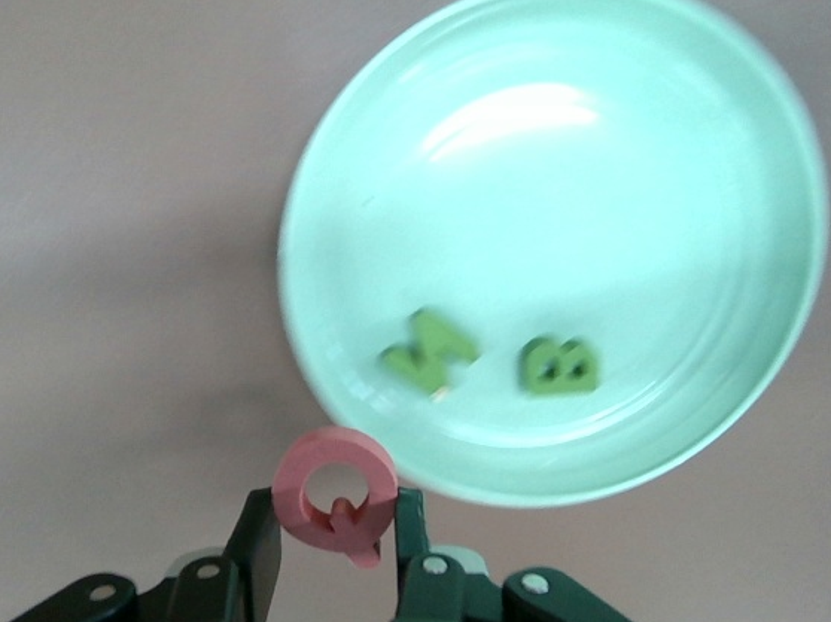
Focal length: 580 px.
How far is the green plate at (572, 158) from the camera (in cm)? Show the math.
Real size ≈ 19.5 cm
Opposite edges: (356, 77), (754, 399)
Size in pixels = √((754 - 356)² + (399 - 77)²) = 512 px
Distance from the camera = focal length · real size / size in pixels = 580 · 19.5 / 512 = 22.1 cm
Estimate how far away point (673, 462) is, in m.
0.232
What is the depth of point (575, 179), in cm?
22.6
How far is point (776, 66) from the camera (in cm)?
21.7
